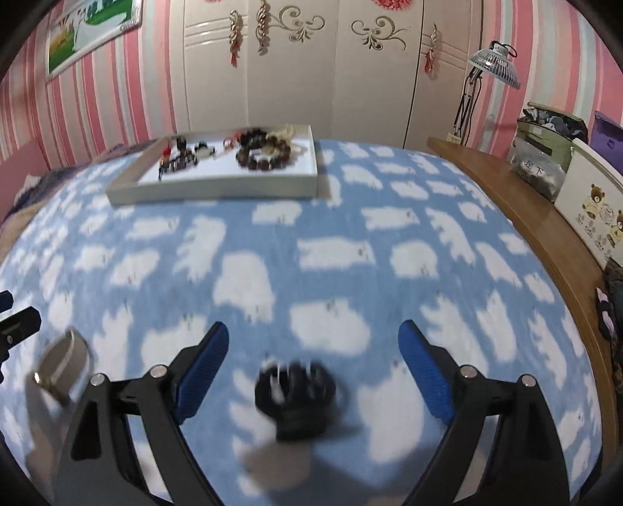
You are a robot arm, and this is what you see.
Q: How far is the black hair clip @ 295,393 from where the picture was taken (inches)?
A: 4.5 in.
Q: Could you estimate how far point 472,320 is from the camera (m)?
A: 0.183 m.
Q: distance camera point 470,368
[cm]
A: 6.6 cm.
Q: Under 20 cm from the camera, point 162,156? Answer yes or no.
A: No.
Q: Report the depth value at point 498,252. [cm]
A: 25.2 cm.
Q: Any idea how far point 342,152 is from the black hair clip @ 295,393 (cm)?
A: 41.7 cm.
